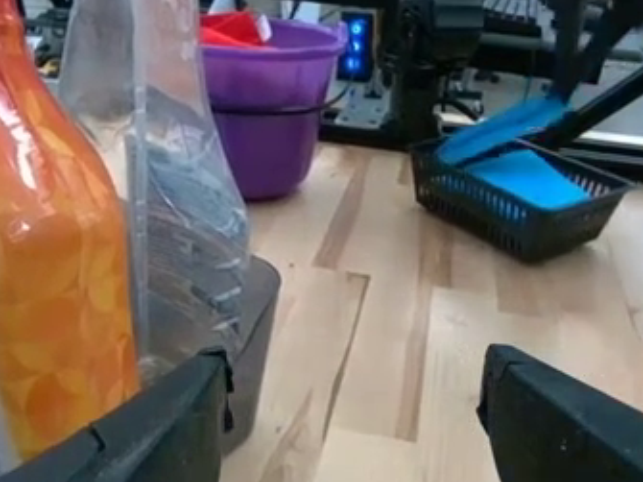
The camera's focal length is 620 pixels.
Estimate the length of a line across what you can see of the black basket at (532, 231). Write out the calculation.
True size ≈ 16.2 cm
Edge pixels: (411, 159), (600, 230)
Size in the image = √((600 - 411)² + (230 - 159)²) = 202 px
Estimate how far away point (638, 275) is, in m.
0.47
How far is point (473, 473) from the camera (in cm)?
28.7
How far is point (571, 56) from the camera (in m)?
0.45
